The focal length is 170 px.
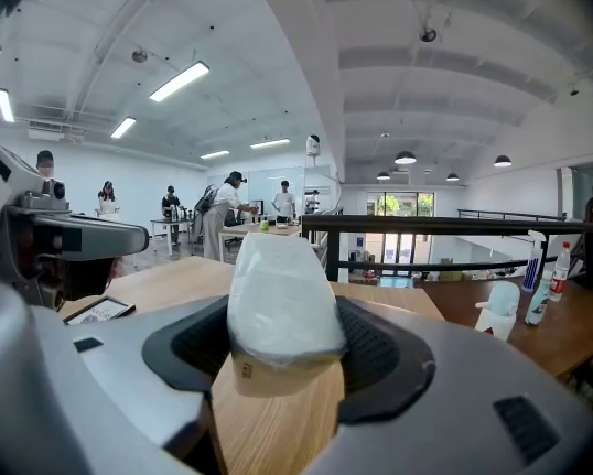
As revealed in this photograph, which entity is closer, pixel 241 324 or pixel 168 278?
pixel 241 324

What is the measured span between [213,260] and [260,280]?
3.001 feet

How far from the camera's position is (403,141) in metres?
4.449

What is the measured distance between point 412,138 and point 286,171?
4.245 m

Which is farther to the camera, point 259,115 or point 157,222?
point 259,115

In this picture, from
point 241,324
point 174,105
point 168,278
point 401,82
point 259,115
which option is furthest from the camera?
point 259,115

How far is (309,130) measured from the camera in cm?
477.8

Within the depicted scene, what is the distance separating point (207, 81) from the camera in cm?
229.2

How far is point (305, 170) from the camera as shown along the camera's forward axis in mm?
5088

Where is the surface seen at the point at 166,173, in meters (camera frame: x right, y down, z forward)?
(-4.448, -2.125, 4.527)

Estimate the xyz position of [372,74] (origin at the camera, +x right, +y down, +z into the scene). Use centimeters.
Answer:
(153.9, -310.6, 222.4)

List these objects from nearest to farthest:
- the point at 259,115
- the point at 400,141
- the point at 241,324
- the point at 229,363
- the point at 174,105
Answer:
the point at 241,324, the point at 229,363, the point at 174,105, the point at 259,115, the point at 400,141

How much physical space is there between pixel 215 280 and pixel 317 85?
1771 millimetres

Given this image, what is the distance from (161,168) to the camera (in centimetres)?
432.2

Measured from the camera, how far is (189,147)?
4.944 meters

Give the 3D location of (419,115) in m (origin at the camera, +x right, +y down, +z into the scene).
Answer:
(3.209, -3.011, 3.074)

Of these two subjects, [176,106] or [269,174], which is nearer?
[176,106]

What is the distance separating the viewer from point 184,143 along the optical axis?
4.784m

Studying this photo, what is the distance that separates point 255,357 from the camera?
69 millimetres

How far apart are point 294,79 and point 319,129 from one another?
2.170 metres

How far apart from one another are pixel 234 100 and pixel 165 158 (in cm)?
320.8

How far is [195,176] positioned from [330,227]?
254.58 inches

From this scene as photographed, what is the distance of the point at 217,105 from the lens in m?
3.190
